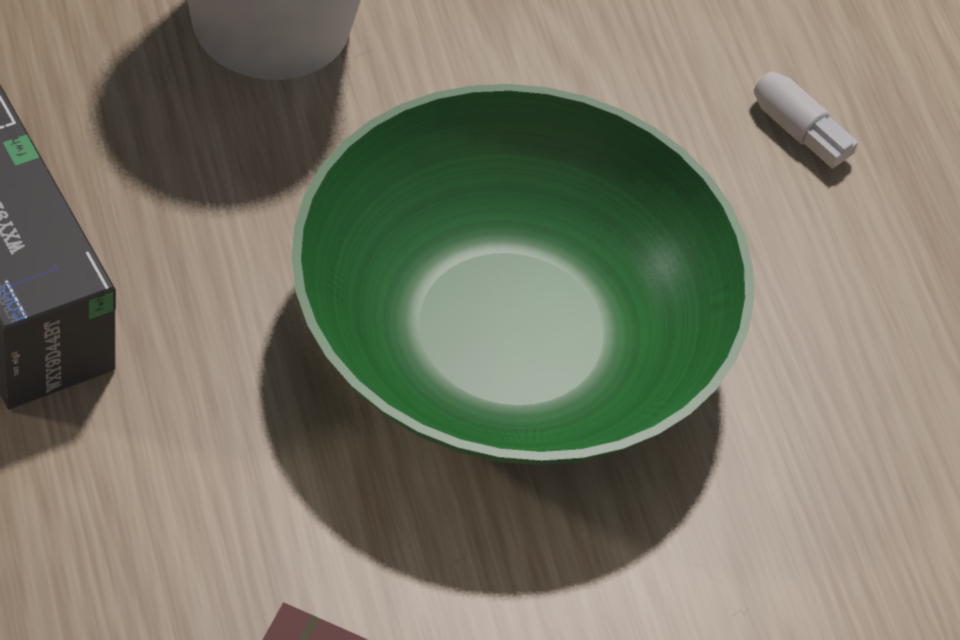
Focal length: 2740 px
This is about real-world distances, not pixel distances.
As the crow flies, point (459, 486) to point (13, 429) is one hundred forty-five millimetres.
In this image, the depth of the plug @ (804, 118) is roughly nine hundred seventy-seven millimetres.
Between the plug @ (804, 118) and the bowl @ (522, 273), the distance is one hundred twenty-three millimetres.
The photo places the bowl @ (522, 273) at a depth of nine hundred thirty-five millimetres.
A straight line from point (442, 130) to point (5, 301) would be one hundred sixty-eight millimetres long.
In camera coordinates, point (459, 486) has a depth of eight hundred eighty-eight millimetres.
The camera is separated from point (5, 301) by eight hundred fifty-three millimetres.
